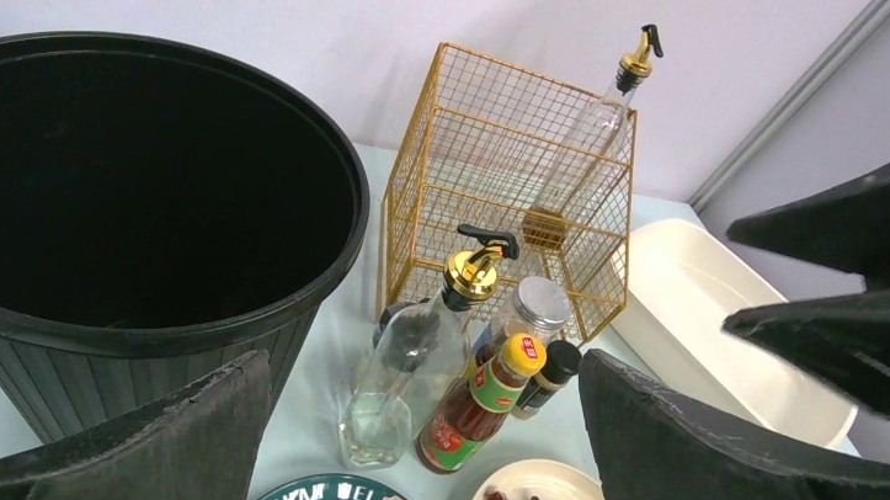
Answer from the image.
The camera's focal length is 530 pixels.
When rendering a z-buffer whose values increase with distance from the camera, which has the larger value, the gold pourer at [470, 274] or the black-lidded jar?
the black-lidded jar
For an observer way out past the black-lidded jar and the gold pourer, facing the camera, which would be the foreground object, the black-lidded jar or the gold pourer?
the black-lidded jar
